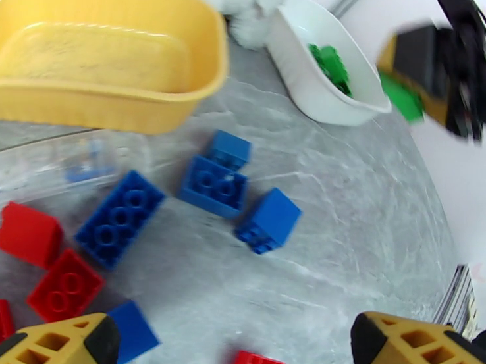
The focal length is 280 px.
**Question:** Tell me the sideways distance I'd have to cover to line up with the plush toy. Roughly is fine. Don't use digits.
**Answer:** Right thirteen millimetres.

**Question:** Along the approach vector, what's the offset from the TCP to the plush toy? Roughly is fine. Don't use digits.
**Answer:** Two hundred eighty millimetres.

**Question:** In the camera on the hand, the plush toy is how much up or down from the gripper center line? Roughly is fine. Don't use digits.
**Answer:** Up one hundred fifty-five millimetres.

